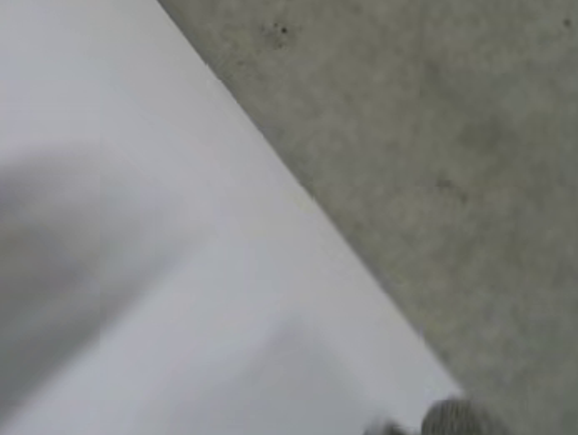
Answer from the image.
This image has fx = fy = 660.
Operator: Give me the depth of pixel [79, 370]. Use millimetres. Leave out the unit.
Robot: 260
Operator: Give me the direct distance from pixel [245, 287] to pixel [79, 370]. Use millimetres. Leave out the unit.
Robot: 168
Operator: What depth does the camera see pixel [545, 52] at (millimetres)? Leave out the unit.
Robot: 561
